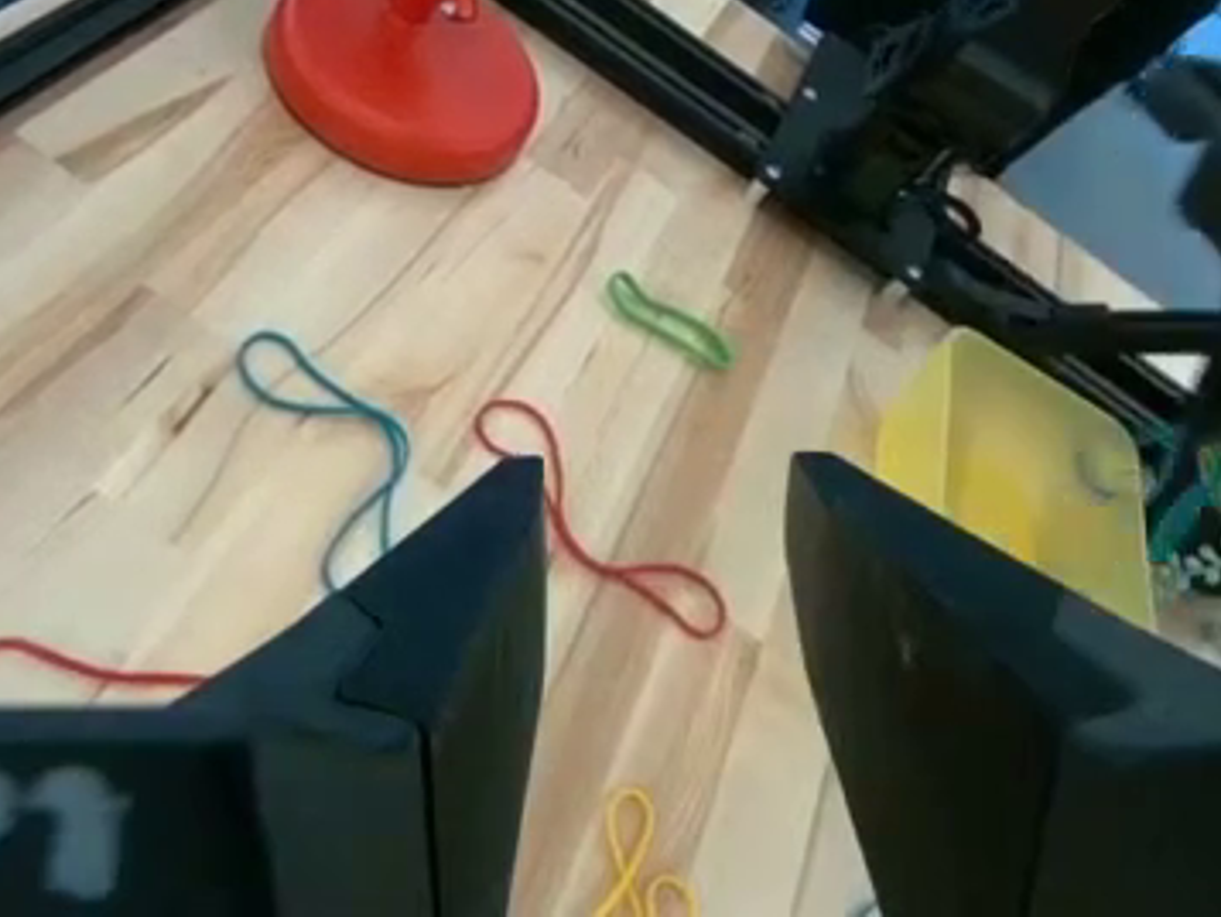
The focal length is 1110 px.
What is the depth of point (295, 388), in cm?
46.2
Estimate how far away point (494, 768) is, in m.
0.072
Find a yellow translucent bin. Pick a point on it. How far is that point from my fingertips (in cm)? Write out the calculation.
Where the fingertips would meet: pixel (681, 505), depth ≈ 11.0 cm
Yellow translucent bin: pixel (1000, 449), depth ≈ 63.9 cm
Ahead = object depth − fingertip depth = 63.9 − 11.0 = 52.9 cm
Right of the fingertips ≈ 23.4 cm
Down from the fingertips ≈ 6.1 cm
Total distance = √(ahead² + right² + down²) = √(52.9² + 23.4² + 6.1²) = 58.2 cm
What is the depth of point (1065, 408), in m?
0.612
